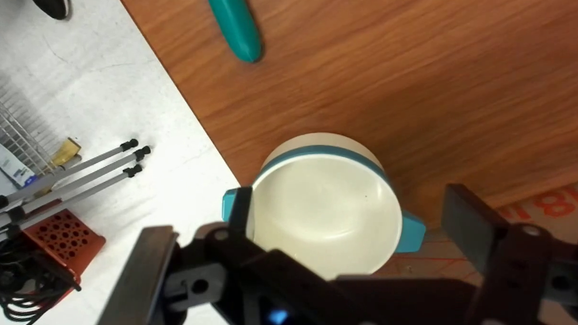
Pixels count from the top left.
Q1. delta depth point (x=169, y=199) vs point (x=387, y=286)?
A1. 46.9 in

Q2. Kindly provide the distance between point (x=319, y=10) and point (x=387, y=286).
A2. 9.5 in

Q3. depth of point (x=61, y=147) relative to point (x=319, y=10), how much more
A3. 37.3 in

Q4. Out of point (x=36, y=18) and point (x=263, y=40), which is closer in?
A4. Point (x=263, y=40)

Q5. What distance separates point (x=530, y=46) from the camera?
A5. 10.8 in

Q6. In the actual world, point (x=530, y=46) is how far from point (x=36, y=18)?
A6. 50.1 in

